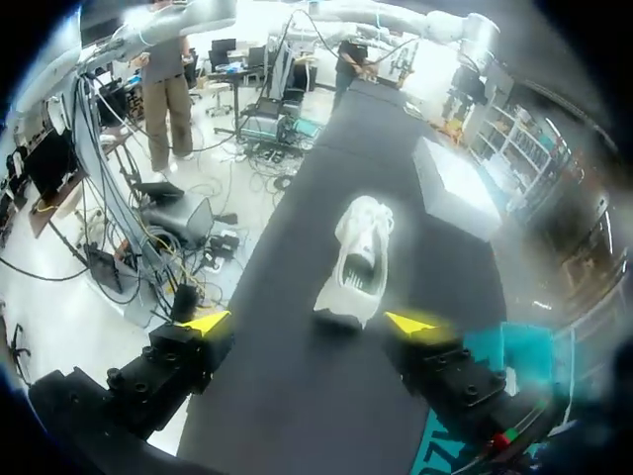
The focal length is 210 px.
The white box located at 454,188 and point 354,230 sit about 387 mm from each other.
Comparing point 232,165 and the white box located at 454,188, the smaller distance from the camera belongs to the white box located at 454,188.
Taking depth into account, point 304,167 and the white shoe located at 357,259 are 354 mm apart.
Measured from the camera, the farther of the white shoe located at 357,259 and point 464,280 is point 464,280.
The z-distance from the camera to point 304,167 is 565 mm.
